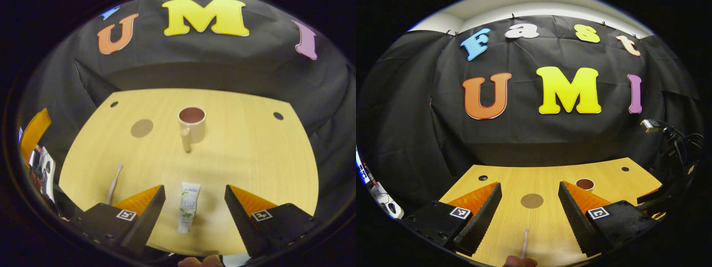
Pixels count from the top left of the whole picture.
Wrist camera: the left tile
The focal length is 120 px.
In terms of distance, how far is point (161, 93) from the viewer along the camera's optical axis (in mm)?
617

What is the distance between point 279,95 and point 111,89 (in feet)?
3.581

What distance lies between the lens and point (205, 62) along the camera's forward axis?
452 mm

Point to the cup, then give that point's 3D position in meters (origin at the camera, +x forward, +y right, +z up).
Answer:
(192, 124), at (0.280, 0.032, 0.024)

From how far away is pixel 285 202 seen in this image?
0.165 m

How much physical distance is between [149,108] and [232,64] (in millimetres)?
432

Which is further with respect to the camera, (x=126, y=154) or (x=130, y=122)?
(x=130, y=122)

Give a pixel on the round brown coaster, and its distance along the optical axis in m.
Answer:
(142,127), 0.446 m

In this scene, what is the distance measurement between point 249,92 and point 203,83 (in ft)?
0.795

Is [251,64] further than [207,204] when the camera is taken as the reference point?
Yes

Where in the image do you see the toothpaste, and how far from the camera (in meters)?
(188,208), 0.218 meters

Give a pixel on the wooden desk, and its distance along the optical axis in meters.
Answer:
(253, 156), 0.284 meters

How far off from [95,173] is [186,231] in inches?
14.13

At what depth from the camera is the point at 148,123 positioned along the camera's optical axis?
1.501ft

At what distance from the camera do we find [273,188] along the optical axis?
206mm

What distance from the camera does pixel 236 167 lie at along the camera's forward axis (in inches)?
10.75

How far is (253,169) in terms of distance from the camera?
0.256 m

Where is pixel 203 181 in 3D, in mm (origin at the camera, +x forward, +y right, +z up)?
(267, 60, -131)

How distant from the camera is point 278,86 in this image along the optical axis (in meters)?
0.407

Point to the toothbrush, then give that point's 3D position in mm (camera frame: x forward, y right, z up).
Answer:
(113, 183), at (298, -197, -158)

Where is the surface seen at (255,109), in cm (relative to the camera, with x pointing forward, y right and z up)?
(42.4, 31.7, 12.4)

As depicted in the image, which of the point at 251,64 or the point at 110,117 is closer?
the point at 251,64
